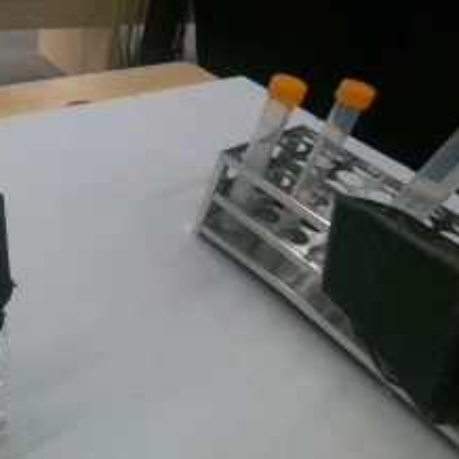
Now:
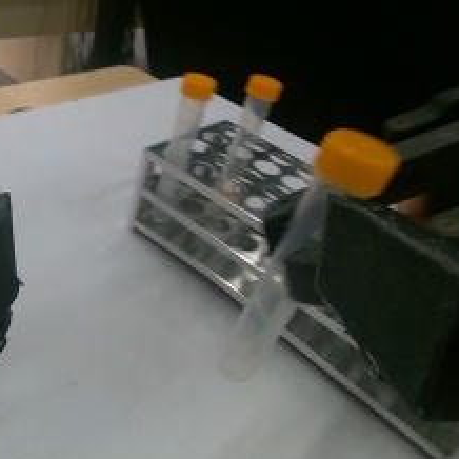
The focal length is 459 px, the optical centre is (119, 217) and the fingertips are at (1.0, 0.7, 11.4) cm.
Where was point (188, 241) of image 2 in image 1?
[254, 248]
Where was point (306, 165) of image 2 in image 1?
[393, 179]
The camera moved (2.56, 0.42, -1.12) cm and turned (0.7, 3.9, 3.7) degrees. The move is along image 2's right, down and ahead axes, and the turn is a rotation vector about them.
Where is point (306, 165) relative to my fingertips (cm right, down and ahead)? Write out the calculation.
Match in image 1: (393, 179)
Lens distortion: small
Without the rotation = (393, 179) rotated by (-0.7, -3.9, -3.7) degrees = (349, 170)
Parallax in x = 349 − 306 = 43 px
Pixels from centre = 349 − 119 = 230 px
Depth = (focal length × move right − pixels from centre × move ahead) ÷ parallax = (459 × 2.56 − 230 × (-1.12)) ÷ 43 = (1175.04 − (-257.6)) ÷ 43 = 1432.64 ÷ 43 = 33.3 cm
Right of the camera = (x − centre x) × depth ÷ focal length = (306 − 119) × 33.3 ÷ 459 = 13.6 cm
Down from the camera = (y − centre y) × depth ÷ focal length = (165 − 217) × 33.3 ÷ 459 = -3.8 cm
From the fingertips = (right, down, depth) − fingertips = (13.6, -3.8, 33.3) − (1.0, 0.7, 11.4) = (12.6, -4.5, 21.9) cm
If I closed now, would that point be between the fingertips? no
